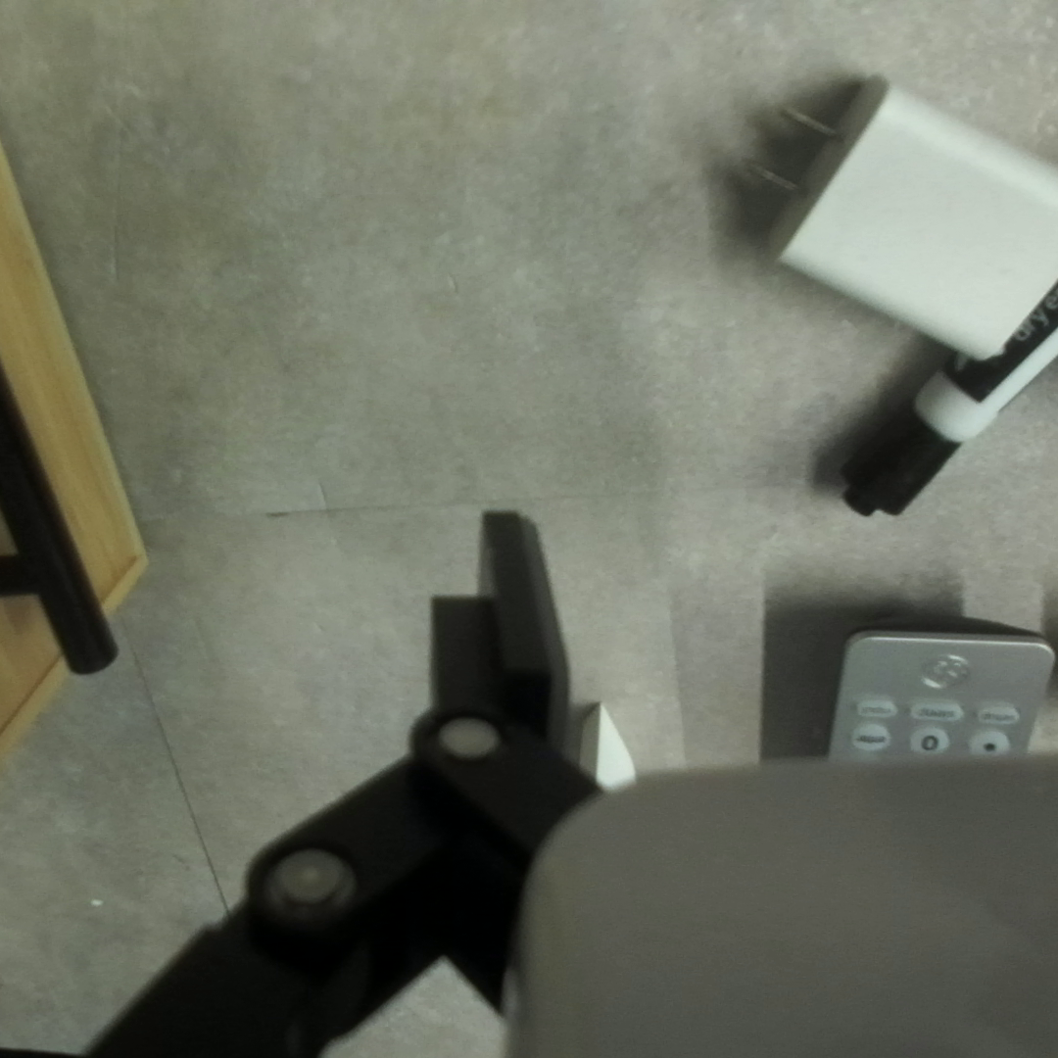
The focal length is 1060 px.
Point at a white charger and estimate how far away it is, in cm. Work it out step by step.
Pixel: (937, 221)
Edges: (815, 159), (1056, 282)
Size in pixels = √((1056 - 815)² + (282 - 159)²) = 271 px
Actual size ≈ 5.6 cm
Depth = focal length · actual size / size in pixels = 1060 · 5.6 / 271 = 21.9 cm
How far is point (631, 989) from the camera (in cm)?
7.2
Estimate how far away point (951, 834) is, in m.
0.08
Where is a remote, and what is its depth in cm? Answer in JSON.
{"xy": [944, 689], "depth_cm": 27.3}
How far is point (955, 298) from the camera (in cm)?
22.6
